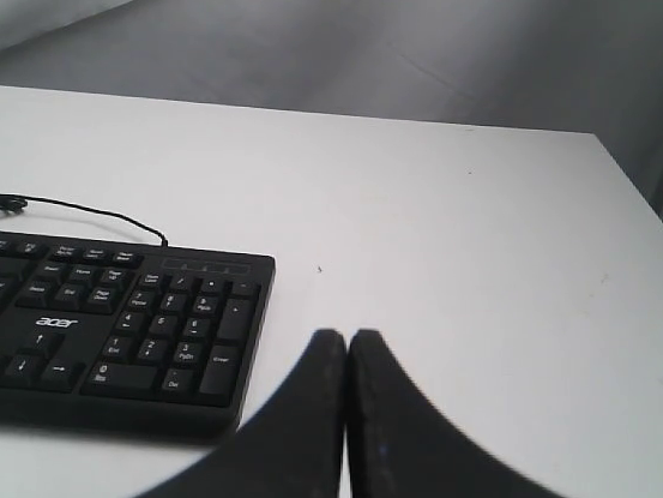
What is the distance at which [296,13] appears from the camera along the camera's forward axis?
837mm

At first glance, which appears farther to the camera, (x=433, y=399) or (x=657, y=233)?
(x=657, y=233)

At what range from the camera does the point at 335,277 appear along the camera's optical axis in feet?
1.41

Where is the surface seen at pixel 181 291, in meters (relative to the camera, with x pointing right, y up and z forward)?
(-0.092, -0.026, 0.367)

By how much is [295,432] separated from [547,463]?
0.28 metres

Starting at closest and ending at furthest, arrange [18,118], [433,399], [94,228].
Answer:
[433,399] < [94,228] < [18,118]

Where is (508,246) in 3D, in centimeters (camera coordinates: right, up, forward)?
(14.4, 0.2, 47.9)

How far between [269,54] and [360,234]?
1.620 ft

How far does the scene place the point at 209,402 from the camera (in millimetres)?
307

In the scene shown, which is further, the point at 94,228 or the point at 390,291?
the point at 94,228

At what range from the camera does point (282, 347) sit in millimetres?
368

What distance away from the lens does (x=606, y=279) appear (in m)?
0.45

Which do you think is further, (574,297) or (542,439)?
(574,297)

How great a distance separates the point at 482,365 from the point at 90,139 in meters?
0.43

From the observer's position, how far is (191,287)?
36.9cm

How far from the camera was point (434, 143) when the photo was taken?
639mm

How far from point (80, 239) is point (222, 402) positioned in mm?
173

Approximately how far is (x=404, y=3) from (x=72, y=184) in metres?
0.53

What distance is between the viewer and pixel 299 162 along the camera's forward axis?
0.58 m

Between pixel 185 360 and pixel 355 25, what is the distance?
2.146 ft

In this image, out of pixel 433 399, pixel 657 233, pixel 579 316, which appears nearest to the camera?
pixel 433 399

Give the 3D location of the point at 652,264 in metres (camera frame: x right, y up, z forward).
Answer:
(0.256, -0.012, 0.472)

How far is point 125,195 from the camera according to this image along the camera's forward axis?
1.653ft
